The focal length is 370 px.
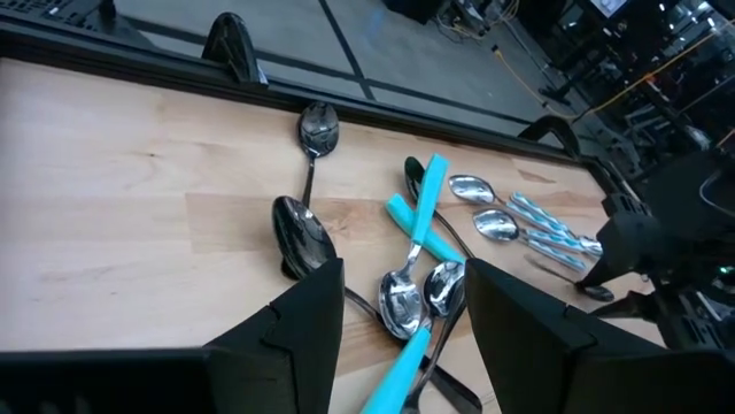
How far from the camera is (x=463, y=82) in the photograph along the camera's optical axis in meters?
3.128

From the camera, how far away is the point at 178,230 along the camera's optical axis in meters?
0.219

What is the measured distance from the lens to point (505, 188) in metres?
0.490

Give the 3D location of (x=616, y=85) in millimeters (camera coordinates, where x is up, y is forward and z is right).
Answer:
(1378, 4061, 2699)

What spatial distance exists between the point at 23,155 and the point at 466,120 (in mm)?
2729

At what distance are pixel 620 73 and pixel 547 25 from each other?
1.432 meters

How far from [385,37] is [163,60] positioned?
278.7 cm

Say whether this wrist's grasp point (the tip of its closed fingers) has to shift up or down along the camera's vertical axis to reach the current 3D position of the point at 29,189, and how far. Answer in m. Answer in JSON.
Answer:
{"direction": "up", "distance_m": 0.030}

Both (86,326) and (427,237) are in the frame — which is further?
(427,237)

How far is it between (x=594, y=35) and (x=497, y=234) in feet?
15.736

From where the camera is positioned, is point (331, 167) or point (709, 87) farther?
point (709, 87)

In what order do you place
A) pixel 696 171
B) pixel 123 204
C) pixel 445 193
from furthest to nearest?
pixel 445 193 → pixel 696 171 → pixel 123 204

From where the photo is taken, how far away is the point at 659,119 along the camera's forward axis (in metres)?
3.775

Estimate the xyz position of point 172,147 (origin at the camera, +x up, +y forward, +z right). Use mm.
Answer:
(42, 247, -133)

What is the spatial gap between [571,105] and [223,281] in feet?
17.278

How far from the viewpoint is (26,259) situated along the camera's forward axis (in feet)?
0.565

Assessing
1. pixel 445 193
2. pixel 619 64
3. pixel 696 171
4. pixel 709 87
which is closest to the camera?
pixel 696 171

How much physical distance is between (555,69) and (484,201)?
525.7 cm

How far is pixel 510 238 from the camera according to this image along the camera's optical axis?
411mm

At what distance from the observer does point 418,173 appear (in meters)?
0.357

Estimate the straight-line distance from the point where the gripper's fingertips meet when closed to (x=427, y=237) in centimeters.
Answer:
22.2

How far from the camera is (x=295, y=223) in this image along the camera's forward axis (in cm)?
23.2

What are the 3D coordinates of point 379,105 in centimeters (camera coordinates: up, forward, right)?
(11.3, 40.0, 0.9)

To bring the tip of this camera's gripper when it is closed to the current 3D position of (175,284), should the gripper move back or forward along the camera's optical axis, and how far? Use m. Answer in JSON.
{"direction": "forward", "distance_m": 0.092}

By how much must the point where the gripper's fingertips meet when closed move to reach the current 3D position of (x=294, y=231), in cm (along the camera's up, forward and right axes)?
(0.6, 12.1, -5.8)

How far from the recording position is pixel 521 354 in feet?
0.244

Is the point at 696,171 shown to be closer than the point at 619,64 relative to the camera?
Yes
